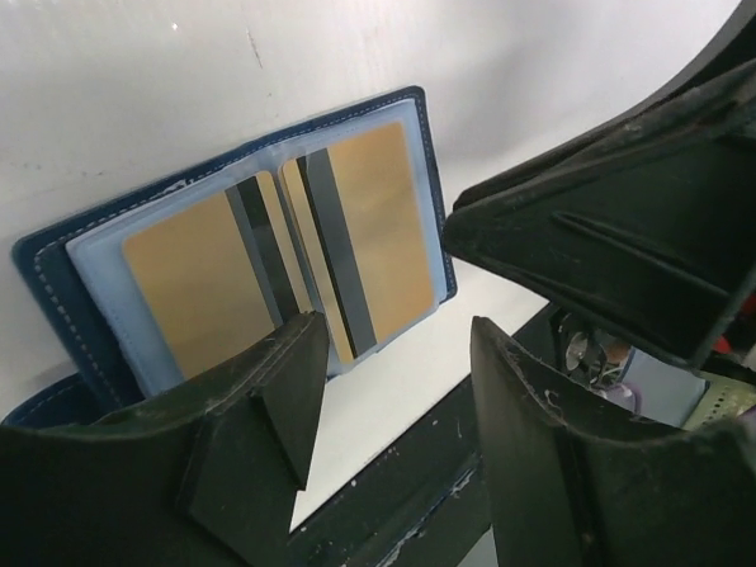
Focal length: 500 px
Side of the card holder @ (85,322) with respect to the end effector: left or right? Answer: left
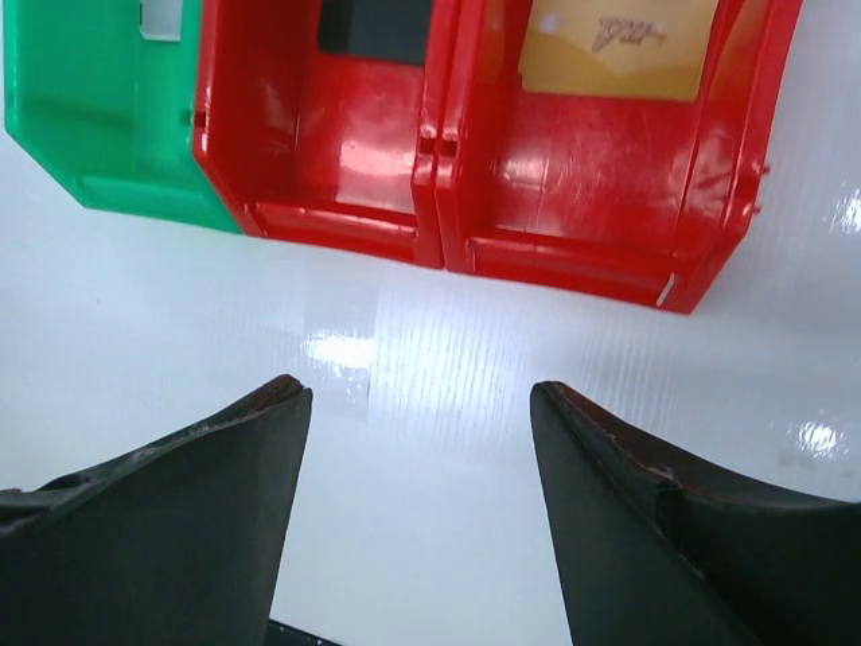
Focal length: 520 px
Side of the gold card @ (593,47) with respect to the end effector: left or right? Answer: right
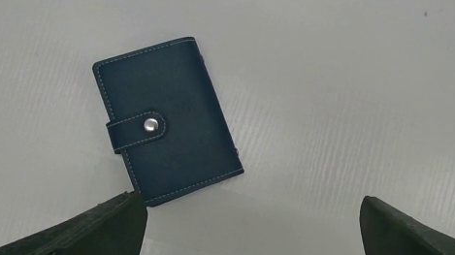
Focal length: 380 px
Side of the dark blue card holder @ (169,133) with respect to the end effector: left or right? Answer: left
